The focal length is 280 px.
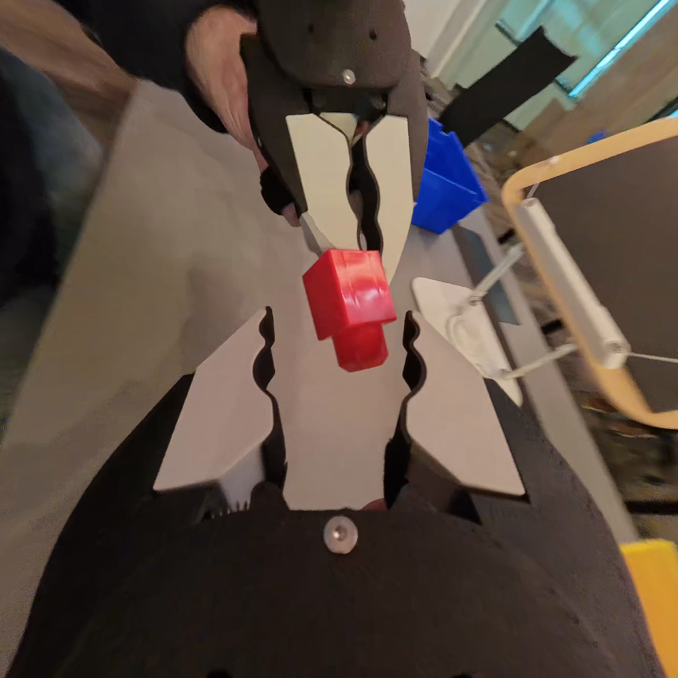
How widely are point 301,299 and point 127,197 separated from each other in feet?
0.679

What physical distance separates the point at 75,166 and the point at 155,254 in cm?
13.4

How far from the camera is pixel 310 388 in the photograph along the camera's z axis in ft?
0.973

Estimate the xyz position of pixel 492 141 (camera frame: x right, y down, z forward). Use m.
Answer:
(2.227, -2.869, 4.139)

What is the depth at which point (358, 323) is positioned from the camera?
0.426 feet

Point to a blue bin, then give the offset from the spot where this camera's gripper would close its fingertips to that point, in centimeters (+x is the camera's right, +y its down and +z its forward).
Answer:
(447, 190), offset (18.3, -23.4, 32.6)

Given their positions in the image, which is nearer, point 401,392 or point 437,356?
point 437,356

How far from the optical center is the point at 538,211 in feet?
1.094

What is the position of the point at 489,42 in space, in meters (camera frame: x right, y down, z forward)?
(2.058, -4.065, 3.896)

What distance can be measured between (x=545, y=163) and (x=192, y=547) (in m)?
0.512

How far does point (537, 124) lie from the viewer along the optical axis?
133.66 inches

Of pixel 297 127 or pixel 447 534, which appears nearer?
pixel 447 534

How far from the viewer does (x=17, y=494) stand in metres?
0.171

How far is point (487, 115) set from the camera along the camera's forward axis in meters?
1.060

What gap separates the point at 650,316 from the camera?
27.4 centimetres

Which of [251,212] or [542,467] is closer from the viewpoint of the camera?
[542,467]

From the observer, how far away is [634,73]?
8.469 feet

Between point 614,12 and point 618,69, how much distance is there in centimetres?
218.9
